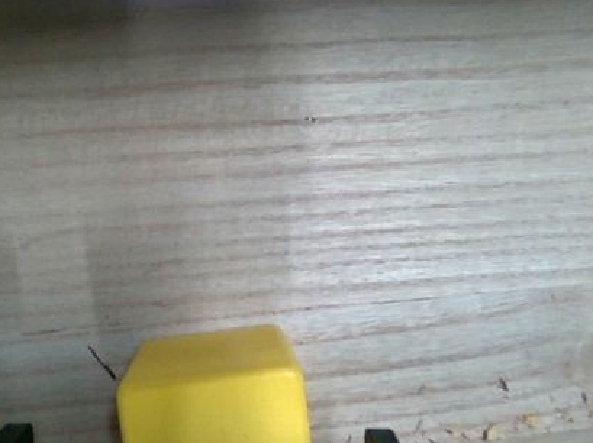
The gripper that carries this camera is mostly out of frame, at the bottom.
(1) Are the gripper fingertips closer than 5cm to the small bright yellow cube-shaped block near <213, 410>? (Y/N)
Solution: Y
